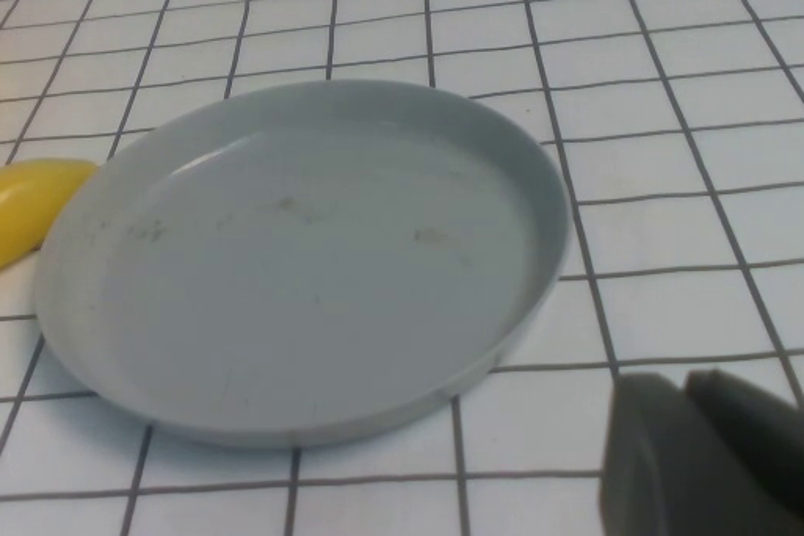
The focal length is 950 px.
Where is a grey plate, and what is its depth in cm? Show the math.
Position in the image: (311, 259)
Edges: (36, 306), (569, 224)
Apparent size = √((569 − 36)² + (306 − 224)²) = 539 px
True size ≈ 18.9 cm
Depth = focal length × true size / apparent size = 950 × 18.9 / 539 = 33.3 cm
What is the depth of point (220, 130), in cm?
41.2
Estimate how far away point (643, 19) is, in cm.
46.0
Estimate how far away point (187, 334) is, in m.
0.336
